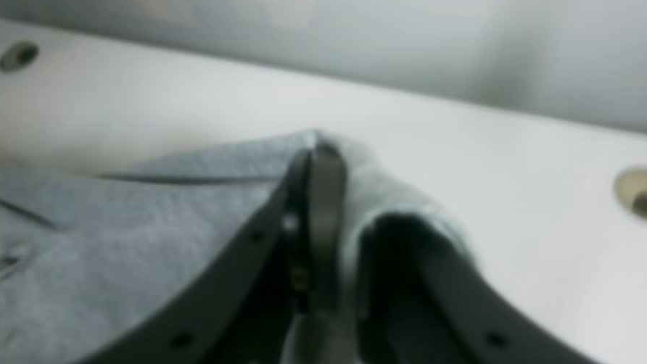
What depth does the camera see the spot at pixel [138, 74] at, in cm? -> 63.8 cm
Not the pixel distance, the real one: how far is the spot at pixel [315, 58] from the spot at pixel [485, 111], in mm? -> 268 mm
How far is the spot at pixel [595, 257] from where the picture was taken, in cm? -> 36.1 cm
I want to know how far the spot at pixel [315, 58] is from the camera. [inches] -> 24.1 in
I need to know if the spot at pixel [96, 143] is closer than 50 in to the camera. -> yep
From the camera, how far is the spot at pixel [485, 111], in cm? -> 47.9 cm
